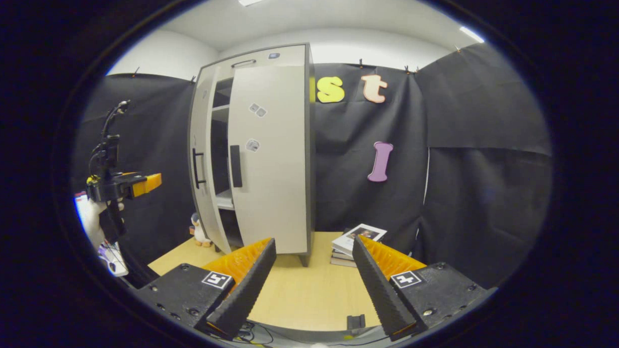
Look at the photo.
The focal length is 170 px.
Looking at the cabinet at pixel (270, 153) and point (225, 94), what sits nearer the lens is the cabinet at pixel (270, 153).
From the camera's viewpoint, the closer of point (241, 153) and point (411, 191) is point (241, 153).
The distance separating the cabinet at pixel (270, 153) and point (411, 191) is roughly 103 centimeters.
In camera coordinates, point (359, 263) has a depth of 11 centimeters.
